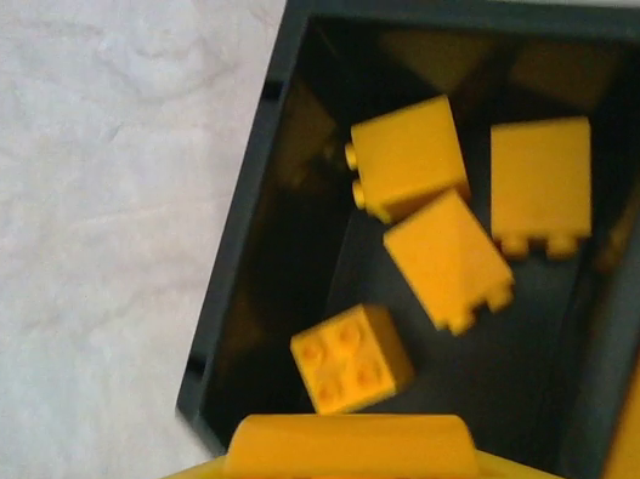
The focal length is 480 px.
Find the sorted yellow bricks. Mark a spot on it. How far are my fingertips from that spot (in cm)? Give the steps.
Where the fingertips would meet: at (352, 472), depth ≈ 9.3 cm
Sorted yellow bricks: at (446, 260), depth ≈ 17.1 cm
Ahead = object depth - fingertip depth = 17.1 - 9.3 = 7.8 cm
Right of the fingertips ≈ 3.5 cm
Down from the fingertips ≈ -4.7 cm
Distance = √(ahead² + right² + down²) = √(7.8² + 3.5² + (-4.7)²) = 9.8 cm
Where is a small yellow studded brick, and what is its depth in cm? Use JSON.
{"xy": [351, 467], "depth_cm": 6.4}
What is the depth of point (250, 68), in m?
0.24
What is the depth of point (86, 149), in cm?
27.6
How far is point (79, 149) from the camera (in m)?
0.28
